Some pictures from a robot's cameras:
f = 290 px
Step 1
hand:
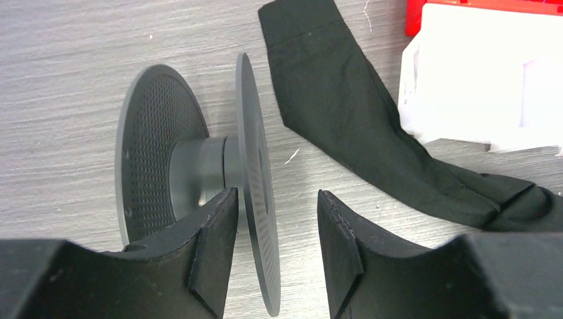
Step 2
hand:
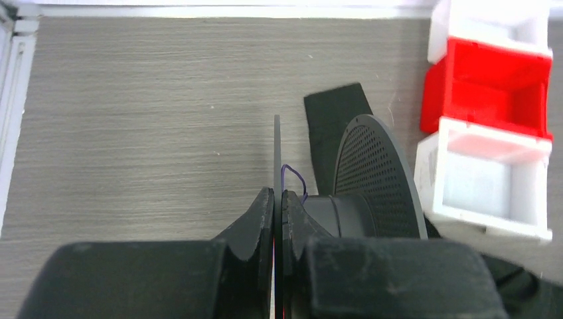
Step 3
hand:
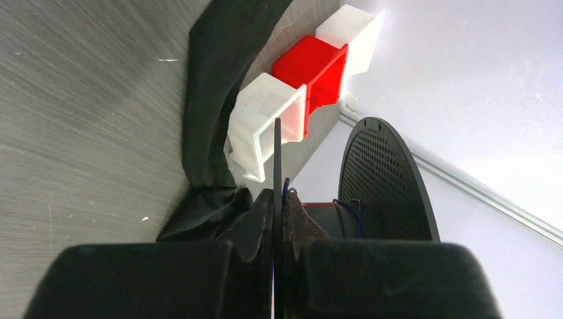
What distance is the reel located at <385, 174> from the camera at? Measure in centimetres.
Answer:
15.3 cm
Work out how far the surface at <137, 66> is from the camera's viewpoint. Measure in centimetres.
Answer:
28.3 cm
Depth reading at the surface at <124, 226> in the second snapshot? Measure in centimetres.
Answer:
38.2 cm
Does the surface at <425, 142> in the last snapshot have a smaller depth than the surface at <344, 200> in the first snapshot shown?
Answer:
no
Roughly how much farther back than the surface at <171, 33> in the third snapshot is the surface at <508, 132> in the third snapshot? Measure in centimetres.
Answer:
30.8 cm
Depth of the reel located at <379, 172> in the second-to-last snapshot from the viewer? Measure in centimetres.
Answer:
18.3 cm
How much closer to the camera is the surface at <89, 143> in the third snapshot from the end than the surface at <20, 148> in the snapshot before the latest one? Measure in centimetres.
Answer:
5.4 cm
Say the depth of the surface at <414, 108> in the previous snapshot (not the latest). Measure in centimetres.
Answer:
44.3 cm
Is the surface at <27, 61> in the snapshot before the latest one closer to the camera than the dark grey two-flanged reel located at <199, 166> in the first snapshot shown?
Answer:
no
